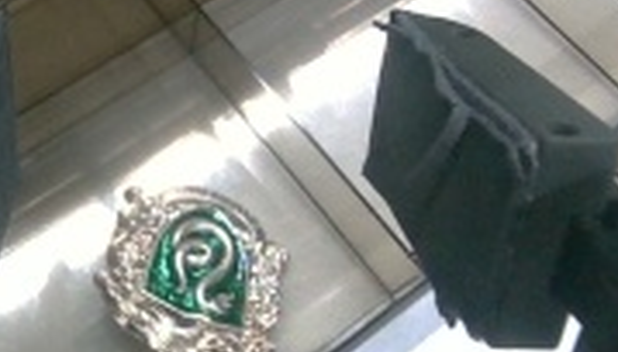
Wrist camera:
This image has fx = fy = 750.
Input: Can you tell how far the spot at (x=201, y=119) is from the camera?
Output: 0.157 meters, roughly.
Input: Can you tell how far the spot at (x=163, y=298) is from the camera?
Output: 0.138 meters, roughly.
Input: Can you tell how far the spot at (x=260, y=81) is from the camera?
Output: 0.163 meters, roughly.
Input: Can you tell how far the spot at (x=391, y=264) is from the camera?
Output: 0.152 meters, roughly.
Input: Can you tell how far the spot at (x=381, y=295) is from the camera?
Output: 0.151 meters, roughly.
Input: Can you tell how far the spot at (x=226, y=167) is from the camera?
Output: 0.154 meters, roughly.
